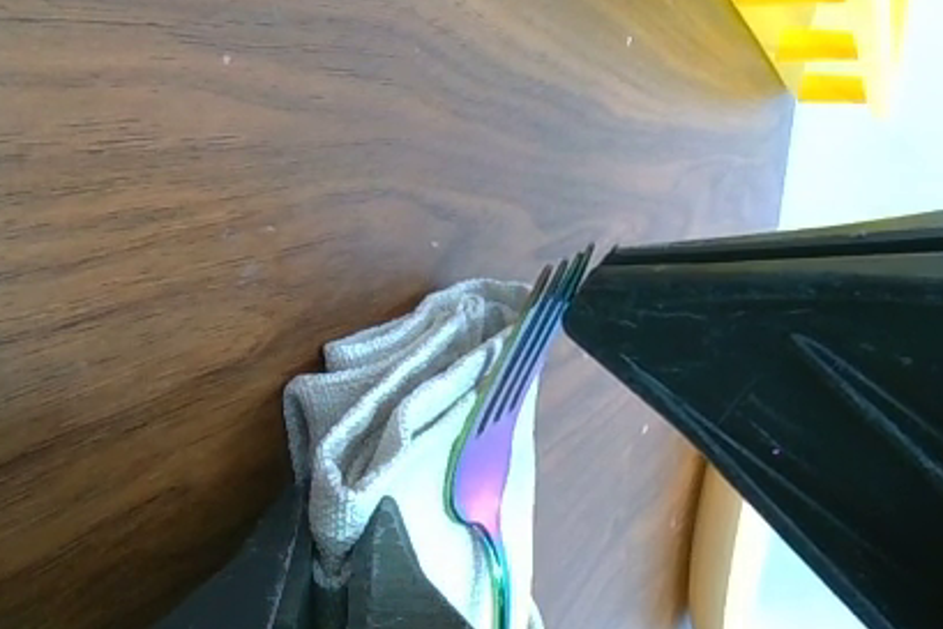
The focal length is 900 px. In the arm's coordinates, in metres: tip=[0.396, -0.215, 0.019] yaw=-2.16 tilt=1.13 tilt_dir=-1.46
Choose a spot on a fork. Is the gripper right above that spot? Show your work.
Fork: pixel (487, 461)
Going straight down, the gripper lands at: (292, 501)
Error right in the image ≈ 0.033 m
Error up in the image ≈ 0.001 m
Image right, in the arm's axes = (cos(yaw), sin(yaw)) = (cos(-2.16), sin(-2.16)) = (-0.556, -0.831)
Image up, in the arm's axes = (-sin(yaw), cos(yaw)) = (0.831, -0.556)
Move = error right × image right + error up × image up = 0.033 × (-0.556, -0.831) + 0.001 × (0.831, -0.556) = (-0.018, -0.028) m
Goal = tip + move = (0.396, -0.215) + (-0.018, -0.028) = (0.378, -0.243) m
Length of the move = √((-0.018)² + (-0.028)²) = 0.033 m
Lined up (within 0.02 m)? 0.033 ≥ 0.02, so no
